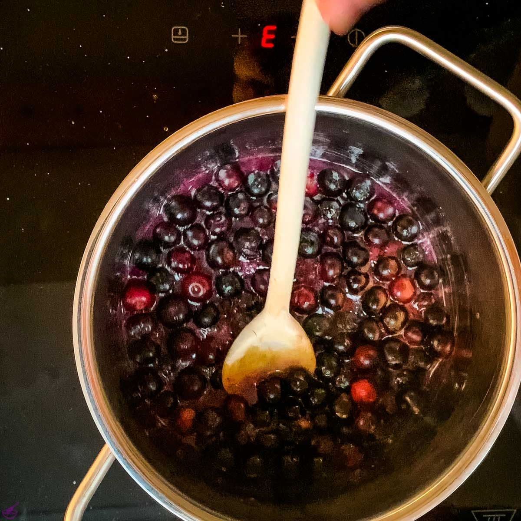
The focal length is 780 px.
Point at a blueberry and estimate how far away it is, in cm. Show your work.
Position in the image: (173, 311)
Opposite edges: (158, 305), (190, 317)
Apparent span = √((190 − 158)² + (317 − 305)²) = 34 px
Actual span ≈ 1.5 cm
Depth = focal length × actual span ÷ apparent span = 780 × 1.5 ÷ 34 = 34.4 cm
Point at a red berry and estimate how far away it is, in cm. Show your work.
Position in the image: (138, 296)
Opposite edges: (124, 289), (154, 303)
Apparent span = √((154 − 124)² + (303 − 289)²) = 33 px
Actual span ≈ 1.5 cm
Depth = focal length × actual span ÷ apparent span = 780 × 1.5 ÷ 33 = 35.5 cm
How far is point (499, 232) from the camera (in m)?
0.30
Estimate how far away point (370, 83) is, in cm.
34.5
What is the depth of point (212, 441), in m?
0.34
